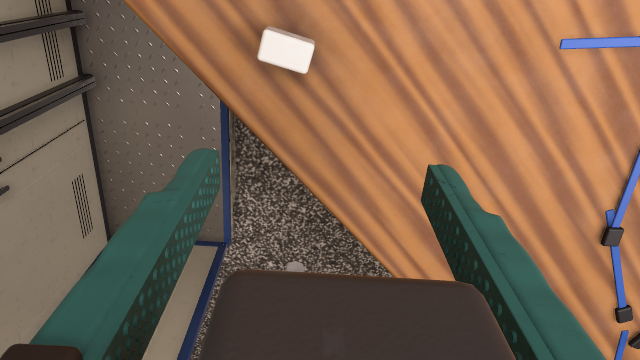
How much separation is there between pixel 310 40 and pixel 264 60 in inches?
1.93

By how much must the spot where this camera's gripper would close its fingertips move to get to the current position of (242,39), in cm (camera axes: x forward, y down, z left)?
(25.2, -13.8, 7.8)

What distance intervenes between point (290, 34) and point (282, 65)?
3.1 centimetres

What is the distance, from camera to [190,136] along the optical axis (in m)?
1.081

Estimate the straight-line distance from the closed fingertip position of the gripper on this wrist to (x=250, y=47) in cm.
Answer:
29.5

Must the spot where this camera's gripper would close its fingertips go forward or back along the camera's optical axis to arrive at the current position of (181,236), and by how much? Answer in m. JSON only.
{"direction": "back", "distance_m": 0.050}

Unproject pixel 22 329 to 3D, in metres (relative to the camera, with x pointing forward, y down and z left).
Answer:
(0.836, 0.295, 0.587)

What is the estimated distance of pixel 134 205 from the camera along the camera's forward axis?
46.12 inches

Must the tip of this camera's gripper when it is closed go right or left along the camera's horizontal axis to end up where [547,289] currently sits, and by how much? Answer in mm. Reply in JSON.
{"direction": "right", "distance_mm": 53}

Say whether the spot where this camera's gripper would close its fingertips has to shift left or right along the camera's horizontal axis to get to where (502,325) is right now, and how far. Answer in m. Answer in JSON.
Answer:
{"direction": "right", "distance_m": 0.040}

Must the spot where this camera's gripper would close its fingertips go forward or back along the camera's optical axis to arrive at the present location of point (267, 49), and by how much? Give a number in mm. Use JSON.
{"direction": "forward", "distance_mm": 227}

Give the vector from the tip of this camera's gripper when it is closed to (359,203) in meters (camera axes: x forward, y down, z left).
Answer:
(0.335, 0.030, -0.046)

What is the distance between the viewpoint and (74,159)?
38.62 inches

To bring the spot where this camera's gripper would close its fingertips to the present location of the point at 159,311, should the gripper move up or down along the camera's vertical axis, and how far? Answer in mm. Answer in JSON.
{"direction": "down", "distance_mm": 34}

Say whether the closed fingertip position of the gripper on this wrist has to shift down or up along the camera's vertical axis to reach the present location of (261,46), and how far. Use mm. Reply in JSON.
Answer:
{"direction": "up", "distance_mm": 123}

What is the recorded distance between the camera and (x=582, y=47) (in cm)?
42.1

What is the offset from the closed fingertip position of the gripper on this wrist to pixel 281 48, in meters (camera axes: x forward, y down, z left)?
(0.227, -0.121, 0.037)

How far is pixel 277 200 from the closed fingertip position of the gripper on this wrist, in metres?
1.189

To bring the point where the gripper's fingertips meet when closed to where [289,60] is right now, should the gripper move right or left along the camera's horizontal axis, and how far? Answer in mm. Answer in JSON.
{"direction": "left", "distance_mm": 30}

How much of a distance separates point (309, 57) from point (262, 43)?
0.045 meters
